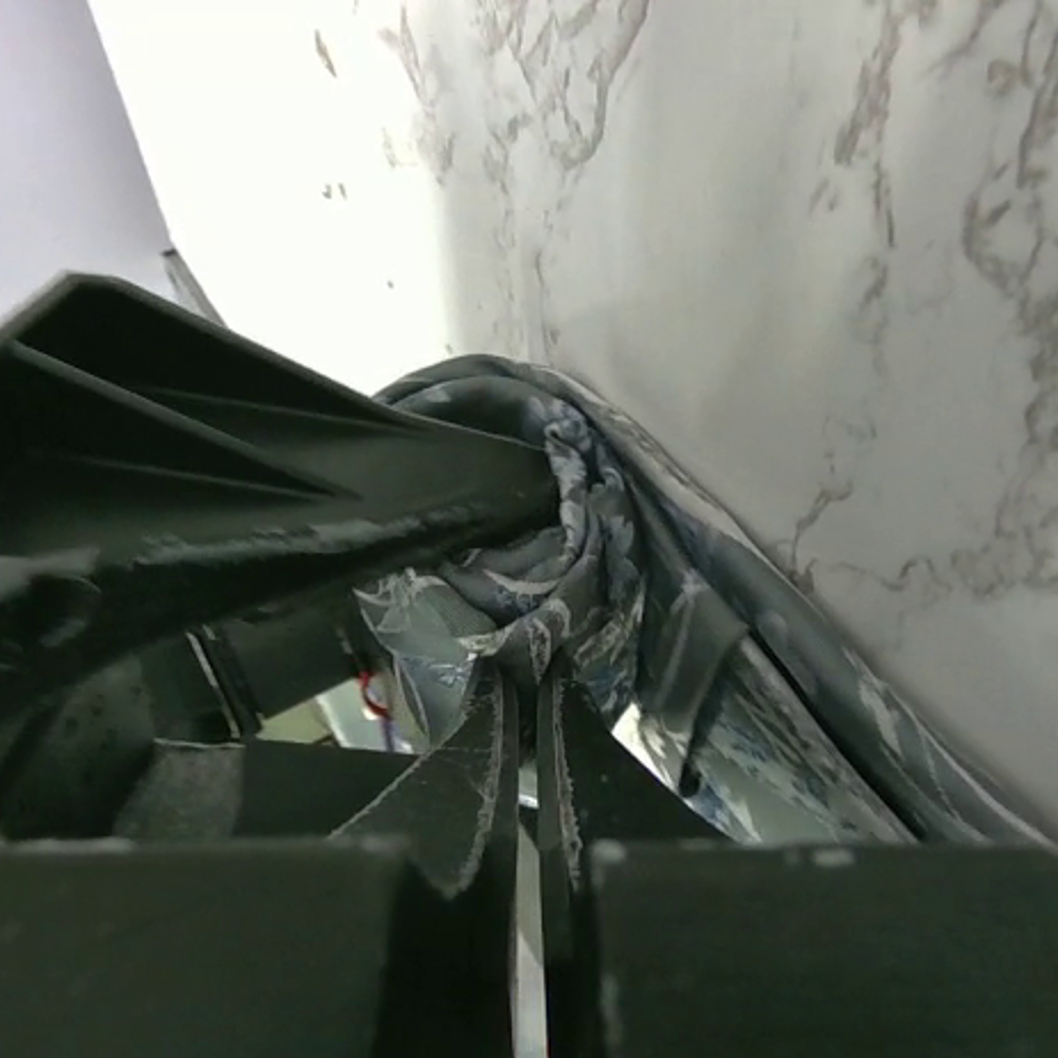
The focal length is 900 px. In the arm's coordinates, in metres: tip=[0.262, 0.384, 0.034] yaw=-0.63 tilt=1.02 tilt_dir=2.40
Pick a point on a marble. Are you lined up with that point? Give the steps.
Marble: pixel (924, 268)
Going straight down, the gripper lands at: (622, 631)
Error right in the image: about 0.032 m
Error up in the image: about 0.080 m
Image right, in the arm's axes = (cos(yaw), sin(yaw)) = (cos(-0.63), sin(-0.63)) = (0.808, -0.589)
Image up, in the arm's axes = (-sin(yaw), cos(yaw)) = (0.589, 0.808)
Move = error right * image right + error up * image up = 0.032 * (0.808, -0.589) + 0.080 * (0.589, 0.808) = (0.073, 0.046) m
Target = tip + move = (0.262, 0.384) + (0.073, 0.046) = (0.335, 0.430) m
Distance to move = sqrt(0.073^2 + 0.046^2) = 0.086 m
Lined up (within 0.02 m)? 0.086 >= 0.02, so no
